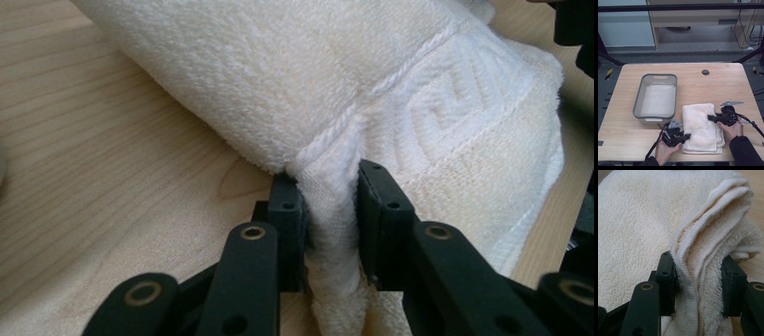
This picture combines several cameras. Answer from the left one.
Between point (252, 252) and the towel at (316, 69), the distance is two inches.
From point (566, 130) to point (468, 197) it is six inches.
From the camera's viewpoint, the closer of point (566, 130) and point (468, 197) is point (468, 197).
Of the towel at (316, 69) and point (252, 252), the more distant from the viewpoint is the towel at (316, 69).
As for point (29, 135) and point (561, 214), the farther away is point (561, 214).
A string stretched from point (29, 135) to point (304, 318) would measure four inches.
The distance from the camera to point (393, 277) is three inches.
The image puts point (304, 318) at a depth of three inches.
